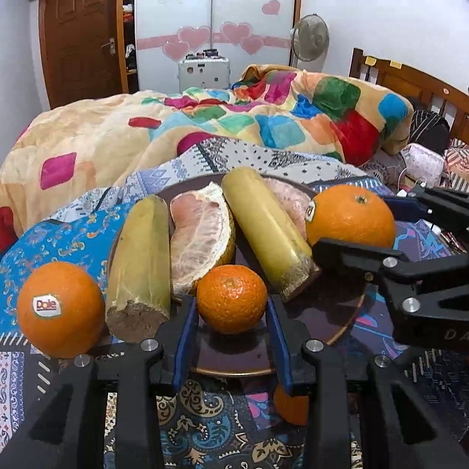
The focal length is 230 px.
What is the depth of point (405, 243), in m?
0.19
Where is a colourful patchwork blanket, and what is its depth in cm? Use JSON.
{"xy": [78, 147], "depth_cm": 38.8}
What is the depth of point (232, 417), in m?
0.10
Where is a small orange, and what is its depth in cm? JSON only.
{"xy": [231, 293], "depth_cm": 10.5}
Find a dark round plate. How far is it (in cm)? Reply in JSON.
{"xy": [327, 306], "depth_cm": 13.5}
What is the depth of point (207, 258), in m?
0.15
